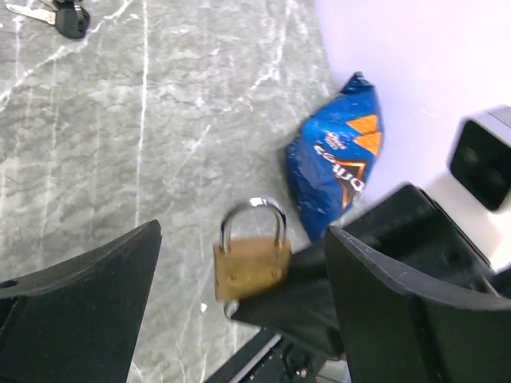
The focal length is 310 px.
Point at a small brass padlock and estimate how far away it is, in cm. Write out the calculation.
Position in the image: (251, 265)
Endpoints: (213, 250), (290, 246)
Apparent span = sqrt((290 - 213)^2 + (250 - 246)^2) = 77 px
Actual span ≈ 3.7 cm
Distance from the camera = focal length * actual span / apparent span = 310 * 3.7 / 77 = 14.9 cm
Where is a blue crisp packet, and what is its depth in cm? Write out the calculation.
Position in the image: (330, 157)
Endpoints: (303, 125), (365, 185)
Apparent span = sqrt((365 - 303)^2 + (185 - 125)^2) = 86 px
Actual span ≈ 13.8 cm
Distance from the camera = focal length * actual span / apparent span = 310 * 13.8 / 86 = 49.7 cm
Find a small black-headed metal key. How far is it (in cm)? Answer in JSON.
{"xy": [62, 19], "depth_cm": 26.0}
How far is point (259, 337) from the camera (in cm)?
39.9
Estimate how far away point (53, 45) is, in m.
0.261
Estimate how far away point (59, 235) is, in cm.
25.0
